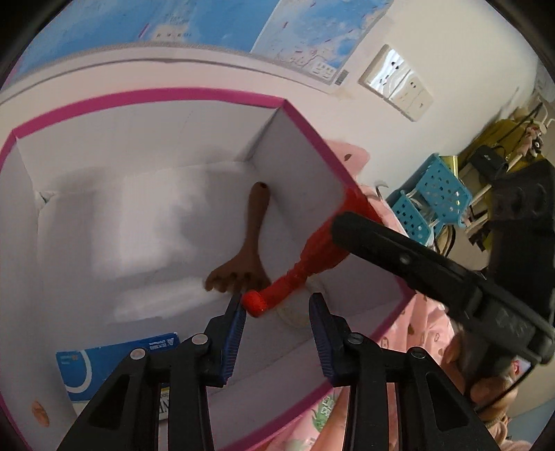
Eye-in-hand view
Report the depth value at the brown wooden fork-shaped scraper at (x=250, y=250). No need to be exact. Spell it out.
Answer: Twenty centimetres
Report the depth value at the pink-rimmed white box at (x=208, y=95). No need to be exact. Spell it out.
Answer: Fifteen centimetres
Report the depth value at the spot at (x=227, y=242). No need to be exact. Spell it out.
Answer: Twenty-one centimetres
